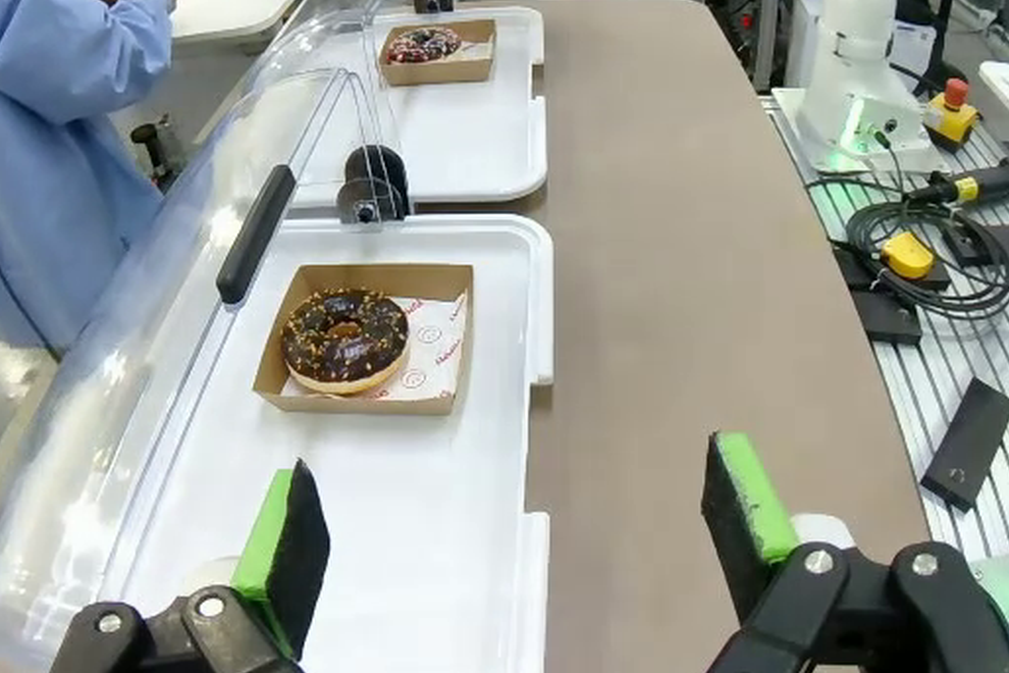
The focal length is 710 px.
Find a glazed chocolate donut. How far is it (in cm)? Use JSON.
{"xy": [342, 342], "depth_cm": 49.8}
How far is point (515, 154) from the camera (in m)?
0.701
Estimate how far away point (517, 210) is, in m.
0.644
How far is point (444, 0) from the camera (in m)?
0.964
